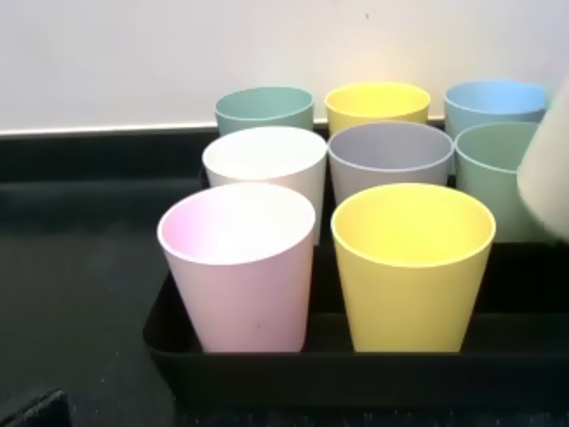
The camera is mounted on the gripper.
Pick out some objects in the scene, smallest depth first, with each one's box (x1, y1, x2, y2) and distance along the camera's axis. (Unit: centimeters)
- pink cup: [157, 183, 315, 352], 29.2 cm
- yellow cup: [331, 183, 496, 352], 29.4 cm
- green cup: [456, 122, 553, 242], 34.2 cm
- gray cup: [329, 122, 452, 204], 35.9 cm
- blue cup: [445, 80, 546, 138], 41.3 cm
- yellow cup: [325, 82, 430, 136], 41.5 cm
- green cup: [216, 87, 313, 136], 42.3 cm

